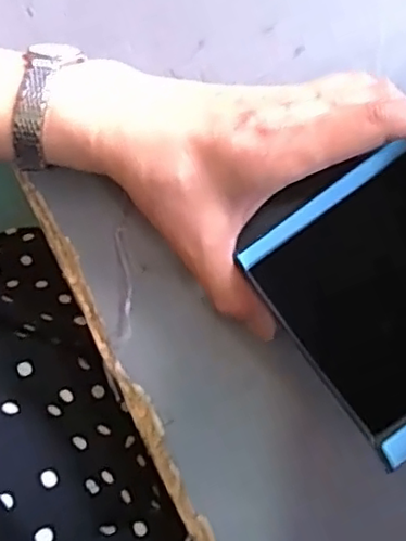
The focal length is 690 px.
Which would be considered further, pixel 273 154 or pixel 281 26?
pixel 281 26

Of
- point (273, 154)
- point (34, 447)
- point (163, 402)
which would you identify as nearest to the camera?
point (273, 154)

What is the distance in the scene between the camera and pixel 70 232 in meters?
0.336

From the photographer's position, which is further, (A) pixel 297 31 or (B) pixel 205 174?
(A) pixel 297 31

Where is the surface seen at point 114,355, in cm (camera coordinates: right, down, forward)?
(-4.0, 3.7, 32.7)

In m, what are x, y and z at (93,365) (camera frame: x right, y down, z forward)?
(-0.064, 0.054, 0.423)

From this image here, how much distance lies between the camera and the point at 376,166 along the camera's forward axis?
29.7cm

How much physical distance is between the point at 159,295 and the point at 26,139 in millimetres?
94

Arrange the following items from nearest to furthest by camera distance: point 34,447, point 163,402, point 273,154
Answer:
1. point 273,154
2. point 163,402
3. point 34,447

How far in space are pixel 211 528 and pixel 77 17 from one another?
0.830 ft

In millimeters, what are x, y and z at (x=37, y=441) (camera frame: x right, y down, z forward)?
(-83, 84, 369)

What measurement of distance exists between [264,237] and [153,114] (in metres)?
0.070

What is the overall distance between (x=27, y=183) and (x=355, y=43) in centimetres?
18.0

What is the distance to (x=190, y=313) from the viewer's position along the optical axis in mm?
327

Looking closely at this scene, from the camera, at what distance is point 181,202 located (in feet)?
0.928

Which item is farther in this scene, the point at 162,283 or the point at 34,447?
the point at 34,447

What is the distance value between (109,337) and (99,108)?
10.7cm

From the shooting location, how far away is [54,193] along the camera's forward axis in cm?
33.7

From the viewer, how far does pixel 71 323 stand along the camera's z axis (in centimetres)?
43.3

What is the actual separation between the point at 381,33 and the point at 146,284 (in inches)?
6.95

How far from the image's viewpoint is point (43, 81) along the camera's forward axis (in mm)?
287

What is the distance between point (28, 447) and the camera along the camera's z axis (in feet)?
1.193

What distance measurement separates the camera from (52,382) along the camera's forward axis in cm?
40.5
